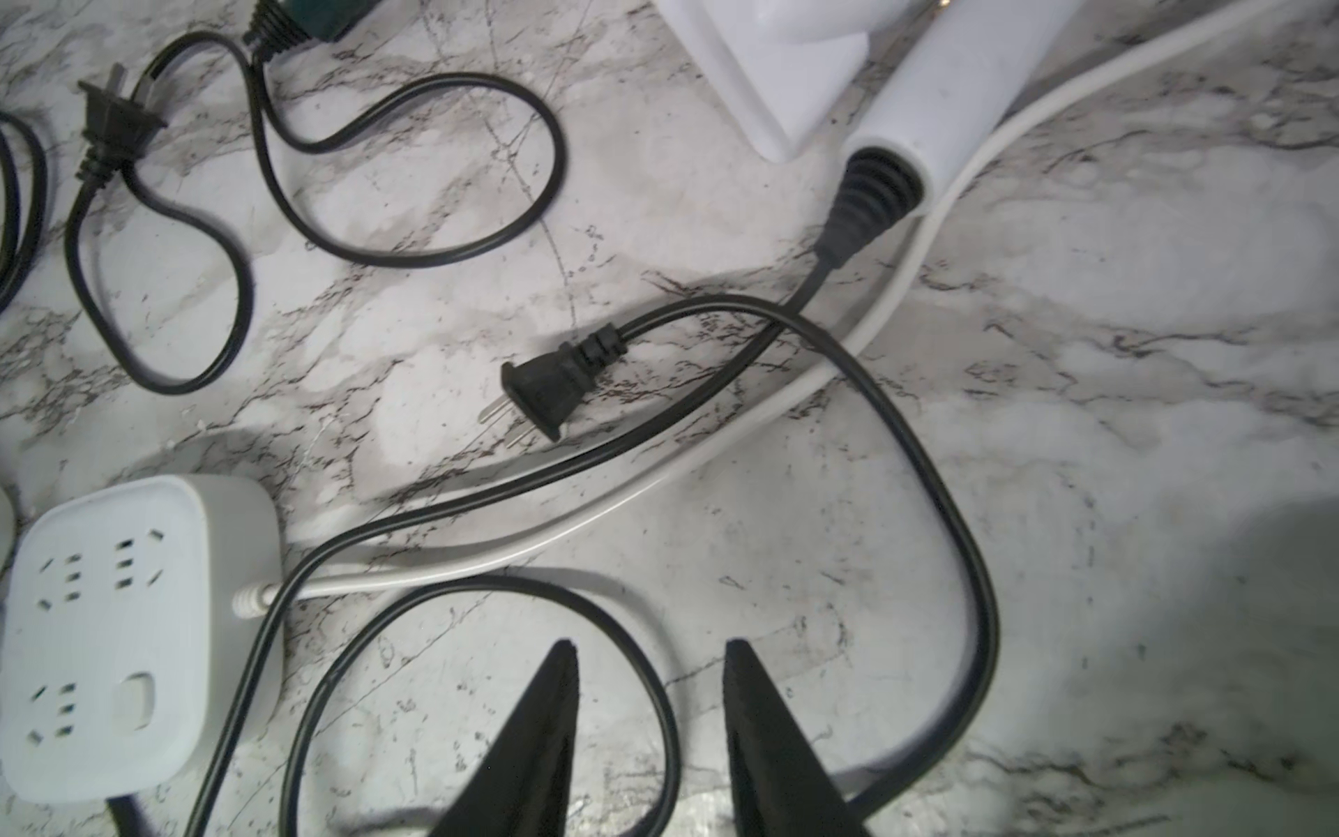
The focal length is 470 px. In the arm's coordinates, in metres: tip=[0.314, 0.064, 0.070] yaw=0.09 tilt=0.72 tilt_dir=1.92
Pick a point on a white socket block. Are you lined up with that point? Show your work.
White socket block: at (127, 643)
Spot straight below the gripper: (693, 619)
Error right in the image ~ -0.193 m
Error up in the image ~ -0.014 m
Image right, in the arm's axes = (cos(yaw), sin(yaw)) = (cos(0.09), sin(0.09)) = (0.996, 0.090)
Image up, in the arm's axes = (-sin(yaw), cos(yaw)) = (-0.090, 0.996)
Move = error right * image right + error up * image up = -0.193 * (0.996, 0.090) + (-0.014) * (-0.090, 0.996) = (-0.191, -0.031) m
New position = tip + move = (0.314, 0.064) + (-0.191, -0.031) = (0.123, 0.033) m
Distance to move = sqrt((-0.191)**2 + (-0.031)**2) = 0.193 m
Lined up (within 0.02 m)? 0.193 >= 0.02, so no
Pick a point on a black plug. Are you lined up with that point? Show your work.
Black plug: at (123, 126)
Spot straight below the gripper: (693, 619)
Error right in the image ~ -0.288 m
Error up in the image ~ 0.208 m
Image right, in the arm's axes = (cos(yaw), sin(yaw)) = (cos(0.09), sin(0.09)) = (0.996, 0.090)
Image up, in the arm's axes = (-sin(yaw), cos(yaw)) = (-0.090, 0.996)
Move = error right * image right + error up * image up = -0.288 * (0.996, 0.090) + 0.208 * (-0.090, 0.996) = (-0.306, 0.181) m
New position = tip + move = (0.314, 0.064) + (-0.306, 0.181) = (0.008, 0.245) m
Distance to move = sqrt((-0.306)**2 + 0.181**2) = 0.356 m
Lined up (within 0.02 m)? 0.356 >= 0.02, so no
